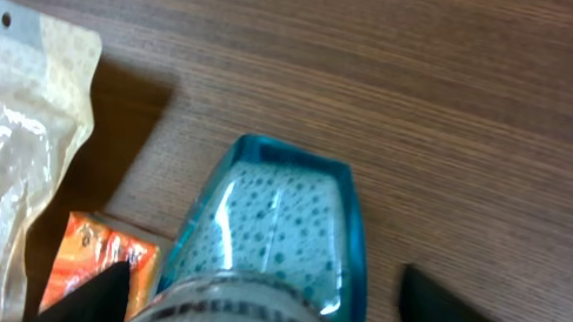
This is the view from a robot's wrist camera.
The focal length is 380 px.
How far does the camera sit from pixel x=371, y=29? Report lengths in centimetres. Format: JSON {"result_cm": 19.9}
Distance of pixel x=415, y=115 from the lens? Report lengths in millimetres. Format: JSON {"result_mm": 195}
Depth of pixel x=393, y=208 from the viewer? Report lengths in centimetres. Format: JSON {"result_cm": 19.3}
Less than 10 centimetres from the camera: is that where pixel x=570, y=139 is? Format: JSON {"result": false}
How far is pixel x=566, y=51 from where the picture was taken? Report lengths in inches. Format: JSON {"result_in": 7.5}
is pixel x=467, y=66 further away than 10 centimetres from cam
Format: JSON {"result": true}
